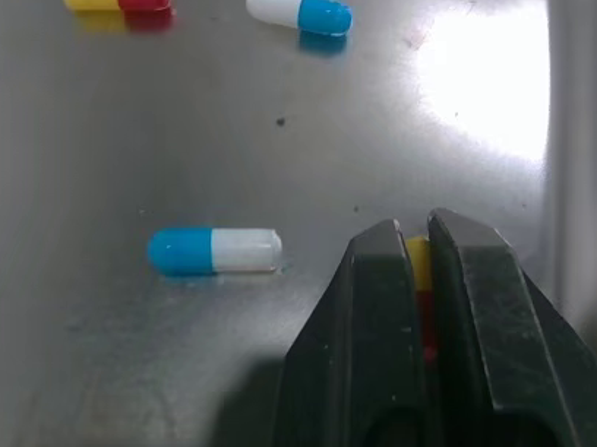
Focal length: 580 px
Operator: Turn the image a quarter turn counterclockwise. Which of the blue-and-white capsule at pixel <313, 13> or the blue-white capsule at pixel <180, 250> would then be further left?
A: the blue-and-white capsule B: the blue-white capsule
Robot: A
Operator: Suppose a coordinate system puts the blue-white capsule at pixel <180, 250> at a higher x than the blue-and-white capsule at pixel <313, 13>. Toward which image side, right or left, does x increase?
A: right B: left
Robot: B
Operator: If you read the image row by row starting at the bottom edge, which of the blue-and-white capsule at pixel <313, 13> or the blue-white capsule at pixel <180, 250> comes up first?
A: the blue-and-white capsule B: the blue-white capsule
Robot: B
Operator: Suppose the blue-white capsule at pixel <180, 250> gets nudged to the right in the picture; would it end up more centred?
A: yes B: no
Robot: A
